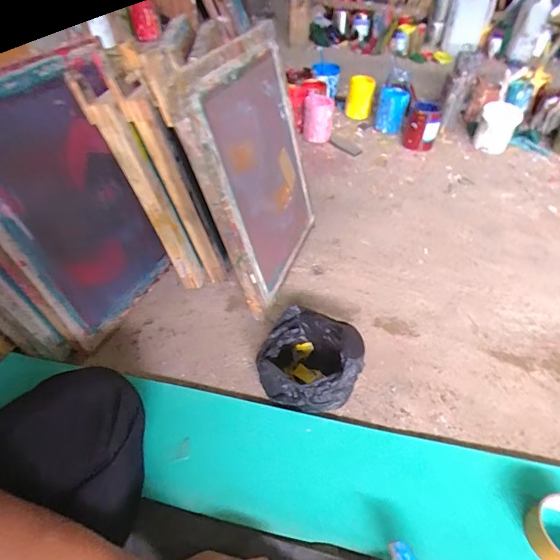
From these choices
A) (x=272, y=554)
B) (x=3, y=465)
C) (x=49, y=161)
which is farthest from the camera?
(x=49, y=161)

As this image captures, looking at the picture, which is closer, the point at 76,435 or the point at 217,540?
the point at 76,435

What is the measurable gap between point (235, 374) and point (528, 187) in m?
1.055

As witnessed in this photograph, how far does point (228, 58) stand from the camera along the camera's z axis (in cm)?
59.3

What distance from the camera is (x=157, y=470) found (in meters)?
0.560

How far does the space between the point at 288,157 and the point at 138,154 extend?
0.328 meters

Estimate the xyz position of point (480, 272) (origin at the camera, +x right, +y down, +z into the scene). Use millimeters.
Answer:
(480, -19, 897)

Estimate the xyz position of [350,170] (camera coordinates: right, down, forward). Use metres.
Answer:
(0.227, -0.352, 1.207)

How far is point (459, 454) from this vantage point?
0.586m

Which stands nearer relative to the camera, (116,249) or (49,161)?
(49,161)

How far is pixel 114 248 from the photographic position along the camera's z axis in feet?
2.528

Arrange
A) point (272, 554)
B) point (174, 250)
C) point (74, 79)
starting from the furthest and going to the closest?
point (174, 250) > point (74, 79) > point (272, 554)

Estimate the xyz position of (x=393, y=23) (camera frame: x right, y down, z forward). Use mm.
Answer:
(594, -1339, 1955)

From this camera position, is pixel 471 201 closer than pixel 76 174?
No

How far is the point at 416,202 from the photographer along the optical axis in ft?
3.518

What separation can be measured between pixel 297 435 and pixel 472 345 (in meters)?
0.395

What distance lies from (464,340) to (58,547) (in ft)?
2.346

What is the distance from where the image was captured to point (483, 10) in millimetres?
1901

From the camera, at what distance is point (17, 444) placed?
43.1 cm

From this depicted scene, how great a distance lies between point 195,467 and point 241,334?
26.4 centimetres

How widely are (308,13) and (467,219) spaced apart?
1.568 metres

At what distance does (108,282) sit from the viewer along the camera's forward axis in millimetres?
758

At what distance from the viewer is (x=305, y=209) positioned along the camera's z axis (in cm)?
93.4
